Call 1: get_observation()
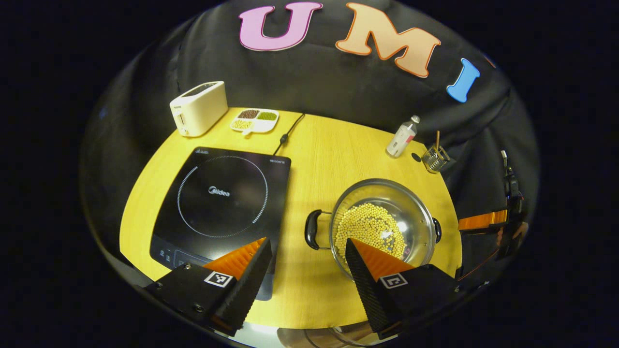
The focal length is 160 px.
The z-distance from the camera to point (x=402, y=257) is 10.2 in.
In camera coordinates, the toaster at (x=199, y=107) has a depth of 12.4 in.
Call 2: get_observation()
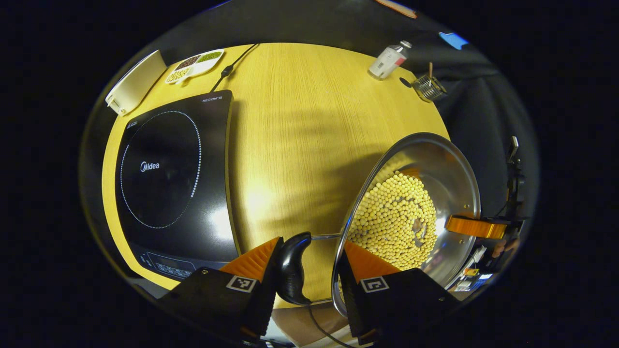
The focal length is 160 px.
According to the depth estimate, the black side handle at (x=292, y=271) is 3.9 in from the camera.
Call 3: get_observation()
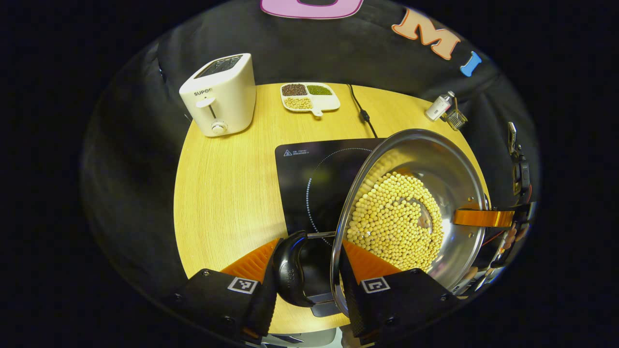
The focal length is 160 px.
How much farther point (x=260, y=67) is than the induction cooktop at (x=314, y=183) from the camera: 3.7 in.
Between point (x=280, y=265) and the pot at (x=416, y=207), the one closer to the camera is point (x=280, y=265).
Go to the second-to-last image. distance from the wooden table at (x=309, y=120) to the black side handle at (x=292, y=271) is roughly 9.8 in
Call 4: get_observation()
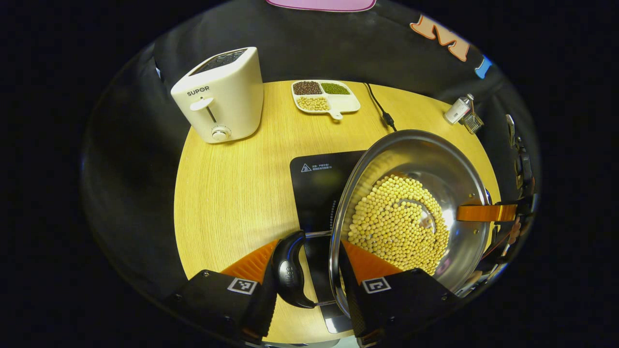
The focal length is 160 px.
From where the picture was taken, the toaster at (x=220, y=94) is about 5.9 in away.
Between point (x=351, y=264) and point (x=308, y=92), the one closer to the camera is point (x=351, y=264).
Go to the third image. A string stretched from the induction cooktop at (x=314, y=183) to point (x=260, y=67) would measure 16.5 in.
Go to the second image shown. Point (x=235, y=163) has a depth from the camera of 8.5 in.
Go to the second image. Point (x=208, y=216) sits 6.2 in from the camera.
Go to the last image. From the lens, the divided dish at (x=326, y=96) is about 12.5 in away.
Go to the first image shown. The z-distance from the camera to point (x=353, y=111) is 20.8 in.
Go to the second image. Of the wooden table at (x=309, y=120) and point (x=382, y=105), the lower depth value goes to the wooden table at (x=309, y=120).
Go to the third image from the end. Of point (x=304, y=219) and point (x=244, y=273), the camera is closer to point (x=244, y=273).
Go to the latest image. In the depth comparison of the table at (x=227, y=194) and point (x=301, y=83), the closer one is the table at (x=227, y=194).
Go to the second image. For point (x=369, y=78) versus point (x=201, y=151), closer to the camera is point (x=201, y=151).
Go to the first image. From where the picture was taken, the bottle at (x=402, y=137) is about 16.5 in away.
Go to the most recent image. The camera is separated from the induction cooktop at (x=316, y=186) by 7.9 in.
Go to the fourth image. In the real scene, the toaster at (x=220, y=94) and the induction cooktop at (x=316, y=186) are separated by 7.7 in, point to point.
